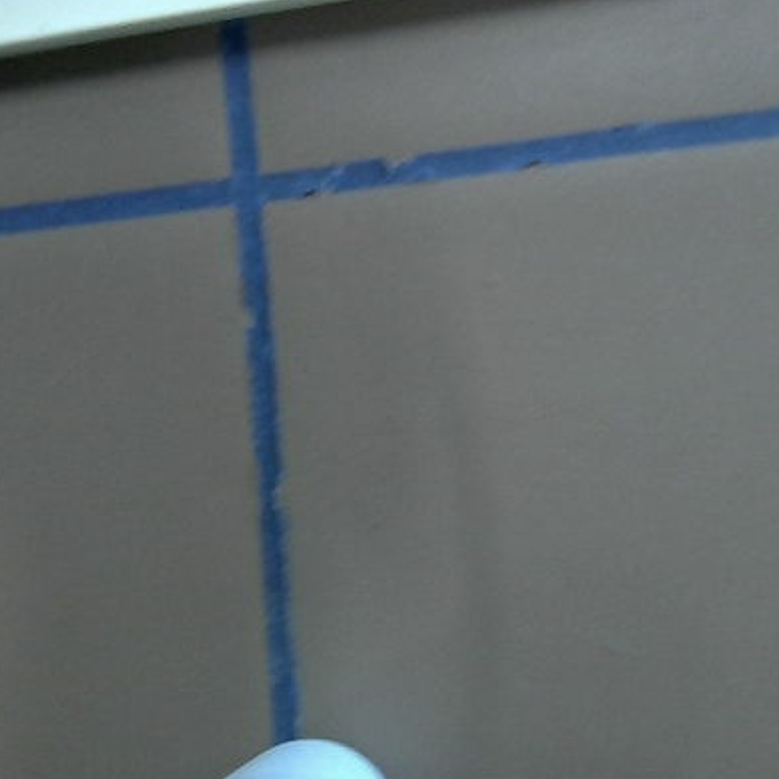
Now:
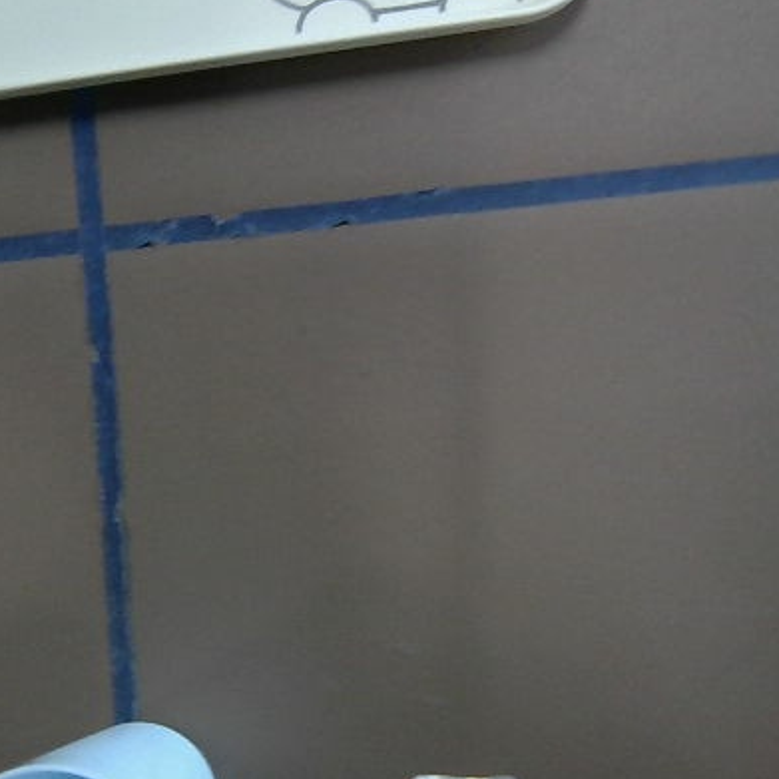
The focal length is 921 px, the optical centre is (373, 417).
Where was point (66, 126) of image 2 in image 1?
[216, 63]
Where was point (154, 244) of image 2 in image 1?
[317, 192]
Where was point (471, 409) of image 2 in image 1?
[687, 370]
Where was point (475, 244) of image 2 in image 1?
[685, 184]
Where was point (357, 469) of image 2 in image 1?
[557, 441]
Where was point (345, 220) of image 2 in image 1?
[536, 160]
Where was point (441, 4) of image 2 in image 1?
out of view
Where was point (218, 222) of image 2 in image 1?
[390, 166]
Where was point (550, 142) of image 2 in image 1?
[767, 71]
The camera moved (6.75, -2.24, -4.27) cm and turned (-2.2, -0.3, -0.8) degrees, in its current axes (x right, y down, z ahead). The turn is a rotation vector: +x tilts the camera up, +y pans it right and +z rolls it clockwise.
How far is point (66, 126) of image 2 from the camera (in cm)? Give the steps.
Same point in image 1: (216, 63)
Lens distortion: small
Corrected for the turn = (216, 63) rotated by (2.2, 0.3, 0.8) degrees = (224, 20)
Parallax in x = 224 - 66 = 158 px
Pixels from centre = 224 - 373 = -149 px
Depth = (focal length * move right - pixels from centre * move ahead) / parallax = (921 * 6.75 - (-149) * (-4.27)) / 158 = (6216.75 - 636.23) / 158 = 5580.52 / 158 = 35.3 cm
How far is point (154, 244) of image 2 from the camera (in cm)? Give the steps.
Same point in image 1: (317, 192)
Lens distortion: small
Corrected for the turn = (317, 192) rotated by (2.2, 0.3, 0.8) degrees = (325, 153)
Parallax in x = 325 - 154 = 171 px
Pixels from centre = 325 - 373 = -48 px
Depth = (focal length * move right - pixels from centre * move ahead) / parallax = (921 * 6.75 - (-48) * (-4.27)) / 171 = (6216.75 - 204.96) / 171 = 6011.79 / 171 = 35.2 cm
